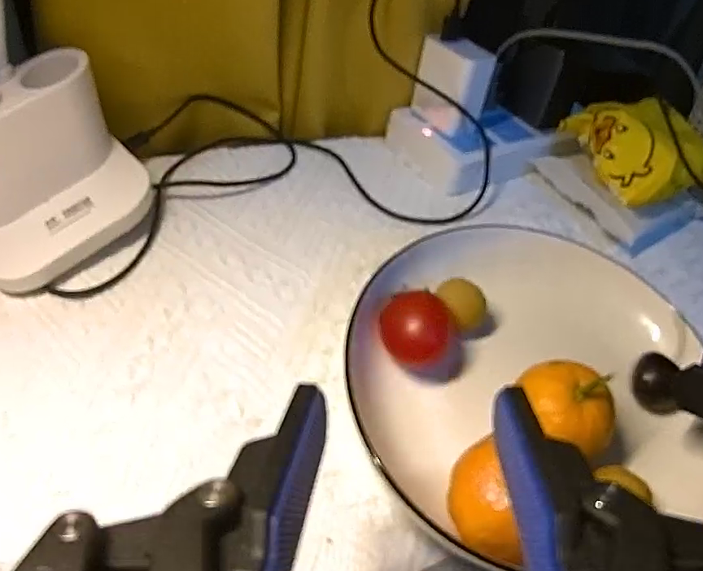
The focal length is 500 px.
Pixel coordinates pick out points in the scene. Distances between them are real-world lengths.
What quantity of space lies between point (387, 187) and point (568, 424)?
19.3 centimetres

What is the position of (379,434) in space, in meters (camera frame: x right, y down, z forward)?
(0.009, 0.051, 0.165)

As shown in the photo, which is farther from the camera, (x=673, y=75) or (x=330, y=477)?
(x=673, y=75)

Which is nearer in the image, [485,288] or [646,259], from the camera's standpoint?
[485,288]

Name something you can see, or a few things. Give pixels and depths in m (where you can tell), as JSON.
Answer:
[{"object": "small yellow fruit", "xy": [630, 481]}, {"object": "red tomato", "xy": [416, 327], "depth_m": 0.189}, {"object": "plate", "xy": [573, 272], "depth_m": 0.240}]

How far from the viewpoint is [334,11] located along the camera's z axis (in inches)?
10.25

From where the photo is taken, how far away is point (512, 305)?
0.235 metres

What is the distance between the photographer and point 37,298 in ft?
0.675

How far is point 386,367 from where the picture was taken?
194 millimetres

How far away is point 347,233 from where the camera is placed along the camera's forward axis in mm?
269

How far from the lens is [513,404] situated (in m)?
0.105

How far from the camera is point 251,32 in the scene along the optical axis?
0.254 m

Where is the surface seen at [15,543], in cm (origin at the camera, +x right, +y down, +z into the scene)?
(-12.3, 9.1, 13.0)

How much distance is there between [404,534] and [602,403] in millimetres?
85

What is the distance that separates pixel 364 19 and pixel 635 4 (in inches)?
14.40

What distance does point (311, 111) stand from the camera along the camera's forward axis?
316 millimetres

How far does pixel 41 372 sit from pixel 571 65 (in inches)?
14.08

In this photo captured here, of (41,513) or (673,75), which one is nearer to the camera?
(41,513)
